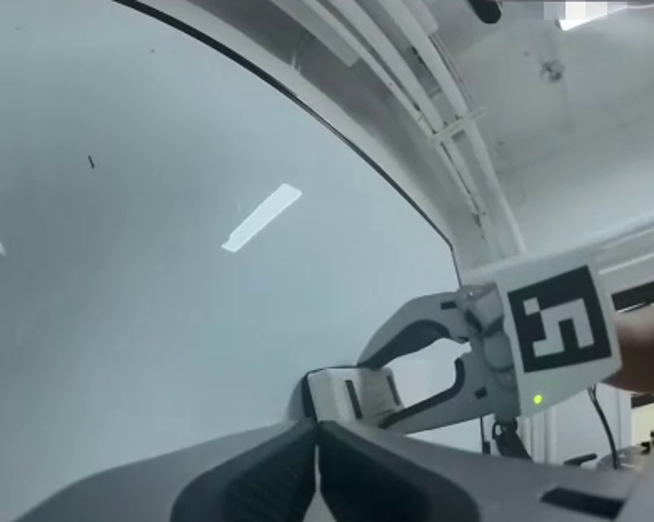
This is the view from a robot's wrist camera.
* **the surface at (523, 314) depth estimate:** 12.8 centimeters
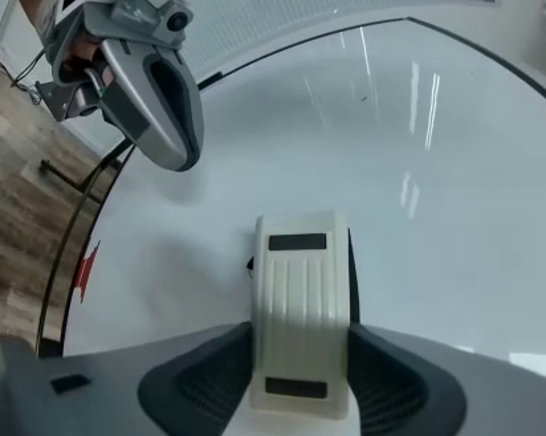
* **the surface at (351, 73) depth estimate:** 26.1 centimeters
